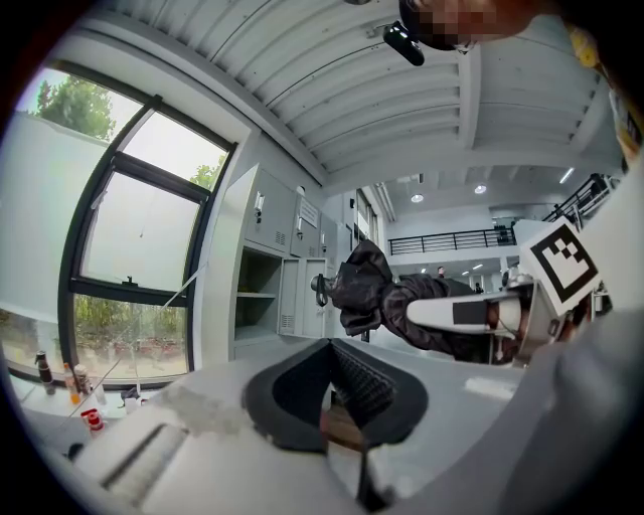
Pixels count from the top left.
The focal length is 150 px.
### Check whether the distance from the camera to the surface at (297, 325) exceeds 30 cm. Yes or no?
yes

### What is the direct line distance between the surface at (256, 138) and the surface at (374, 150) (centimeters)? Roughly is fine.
136 cm

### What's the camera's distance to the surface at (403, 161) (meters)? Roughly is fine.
1.48 m

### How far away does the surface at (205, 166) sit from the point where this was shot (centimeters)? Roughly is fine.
104 cm

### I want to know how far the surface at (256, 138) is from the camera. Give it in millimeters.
1149 mm

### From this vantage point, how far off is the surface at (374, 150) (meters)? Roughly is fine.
1.59 m

